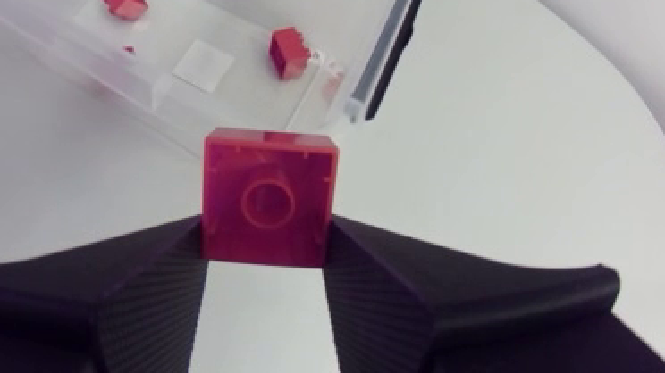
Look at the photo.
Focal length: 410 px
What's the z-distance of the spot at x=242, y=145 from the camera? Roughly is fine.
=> Its depth is about 9 centimeters.
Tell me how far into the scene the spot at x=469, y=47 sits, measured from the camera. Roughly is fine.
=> About 40 centimeters.
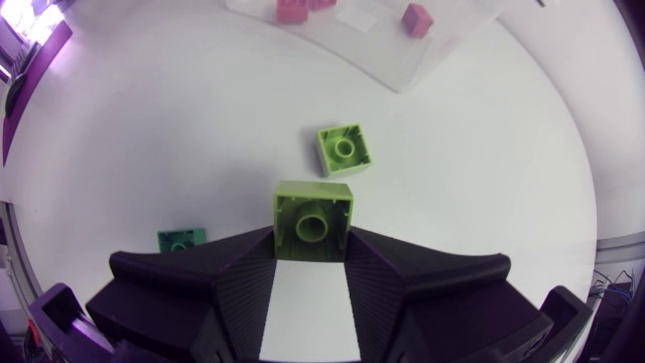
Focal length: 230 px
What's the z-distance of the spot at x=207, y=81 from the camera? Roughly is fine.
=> Its depth is about 18 centimeters.
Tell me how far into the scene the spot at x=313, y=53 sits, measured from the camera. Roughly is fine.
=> About 20 centimeters.
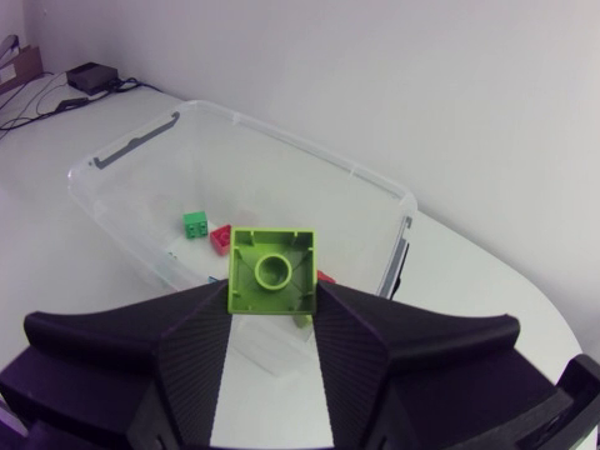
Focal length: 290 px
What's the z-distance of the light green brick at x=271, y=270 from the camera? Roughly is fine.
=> Its depth is about 10 centimeters.
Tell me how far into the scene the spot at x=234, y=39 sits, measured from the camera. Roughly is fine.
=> About 50 centimeters.
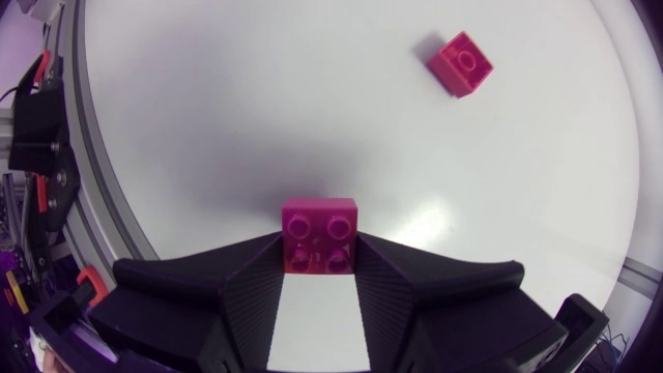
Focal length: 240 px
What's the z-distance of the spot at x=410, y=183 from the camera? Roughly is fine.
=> Its depth is about 14 centimeters.
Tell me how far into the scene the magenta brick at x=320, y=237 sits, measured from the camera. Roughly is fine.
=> About 9 centimeters.
